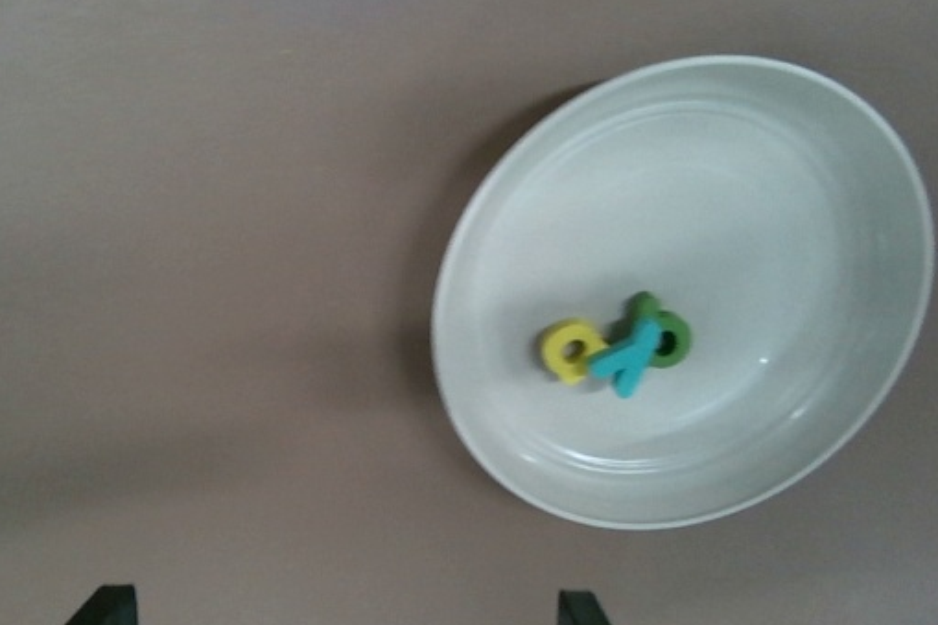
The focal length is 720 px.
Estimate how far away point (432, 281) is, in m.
0.295
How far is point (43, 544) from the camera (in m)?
0.337
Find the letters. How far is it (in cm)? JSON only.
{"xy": [621, 349], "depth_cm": 29.1}
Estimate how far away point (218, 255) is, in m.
0.287
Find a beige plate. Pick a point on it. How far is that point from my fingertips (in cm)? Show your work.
Where the fingertips would meet: pixel (353, 605), depth ~ 16.4 cm
Beige plate: pixel (841, 139), depth ~ 26.5 cm
Forward = object depth - fingertip depth = 26.5 - 16.4 = 10.1 cm
Right of the fingertips ~ 17.6 cm
Down from the fingertips ~ -13.7 cm
Distance = sqrt(forward**2 + right**2 + down**2) = sqrt(10.1**2 + 17.6**2 + (-13.7)**2) = 24.5 cm
